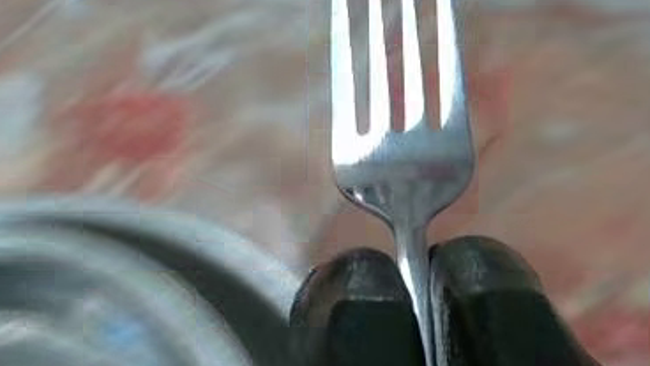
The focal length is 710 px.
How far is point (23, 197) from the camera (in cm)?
23.2
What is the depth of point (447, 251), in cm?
9.4
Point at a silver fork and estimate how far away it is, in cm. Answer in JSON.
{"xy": [408, 172], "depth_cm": 11.4}
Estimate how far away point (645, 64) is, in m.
0.25
